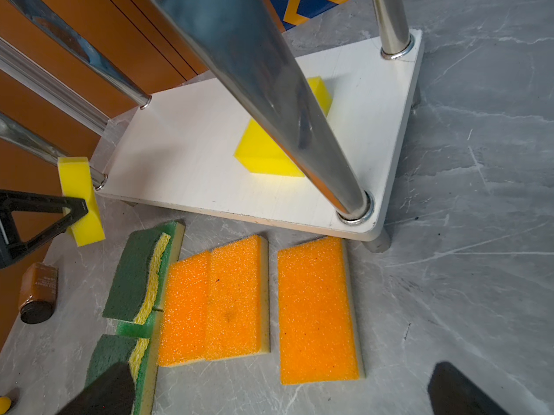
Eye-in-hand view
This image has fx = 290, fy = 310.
Determine the length of the small brown container near column 38, row 294.
(1) 1.1 inches
(2) 4.3 inches
(3) 2.2 inches
(4) 8.3 inches
Answer:
(2)
